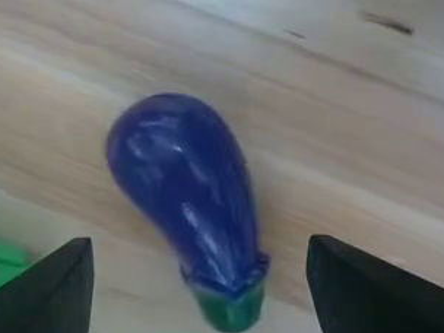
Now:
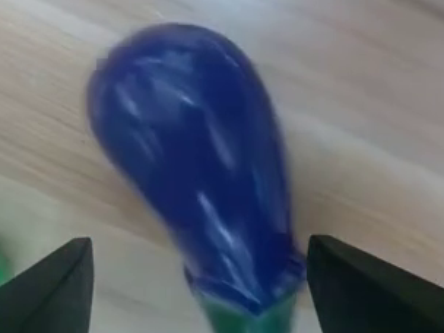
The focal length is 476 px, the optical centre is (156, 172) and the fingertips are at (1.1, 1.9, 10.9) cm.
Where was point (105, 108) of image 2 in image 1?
[119, 154]
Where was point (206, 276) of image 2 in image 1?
[196, 273]
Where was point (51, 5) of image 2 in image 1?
[69, 73]
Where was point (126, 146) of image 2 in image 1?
[134, 181]
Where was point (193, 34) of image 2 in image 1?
[179, 101]
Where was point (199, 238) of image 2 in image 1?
[190, 246]
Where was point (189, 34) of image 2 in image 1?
[176, 102]
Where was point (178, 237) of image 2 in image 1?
[175, 246]
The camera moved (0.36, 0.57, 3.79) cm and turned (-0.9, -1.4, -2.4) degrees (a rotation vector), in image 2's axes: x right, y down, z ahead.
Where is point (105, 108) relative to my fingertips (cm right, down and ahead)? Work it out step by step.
Match in image 1: (119, 154)
Lens distortion: small
With the camera's turn undone = (119, 154) rotated by (0.9, 1.4, 2.4) degrees = (132, 145)
Parallax in y = 145 - 108 = 37 px
Pixels from centre = 145 - 172 = -27 px
Depth = (focal length * move down - pixels from centre * move ahead) / parallax = (476 * 0.57 - (-27) * 3.79) / 37 = (271.32 - (-102.33)) / 37 = 373.65 / 37 = 10.1 cm
Right of the camera = (x - centre x) * depth / focal length = (105 - 156) * 10.1 / 476 = -1.1 cm
Down from the camera = (y - centre y) * depth / focal length = (108 - 172) * 10.1 / 476 = -1.4 cm
From the fingertips = (right, down, depth) - fingertips = (-1.1, -1.4, 10.1) - (1.1, 1.9, 10.9) = (-2.2, -3.3, -0.8) cm
Would the fingertips close on that exact spot? no
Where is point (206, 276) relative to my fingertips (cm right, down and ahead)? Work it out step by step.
Match in image 1: (196, 273)
Lens distortion: small
With the camera's turn undone = (196, 273) rotated by (0.9, 1.4, 2.4) degrees = (203, 267)
Parallax in y = 267 - 276 = -9 px, too small to triangulate
Depth ~ 9.4 cm
Right of the camera = (x - centre x) * depth / focal length = (206 - 156) * 9.4 / 476 = 1.0 cm
Down from the camera = (y - centre y) * depth / focal length = (276 - 172) * 9.4 / 476 = 2.1 cm
From the fingertips = (right, down, depth) - fingertips = (1.0, 2.1, 9.4) - (1.1, 1.9, 10.9) = (-0.1, 0.2, -1.5) cm
Would the fingertips close on that exact spot? yes
